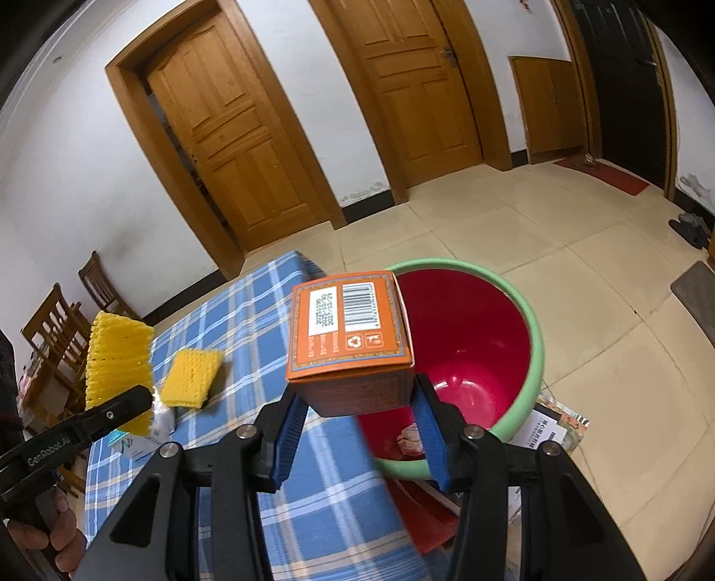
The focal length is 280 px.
**Question:** How long would the orange box be if I held it up to a ruler in cm? Format: JSON
**Answer:** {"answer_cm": 5.9}

**Question:** Please check if the orange box's width goes beyond 7.4 centimetres. Format: JSON
**Answer:** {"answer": false}

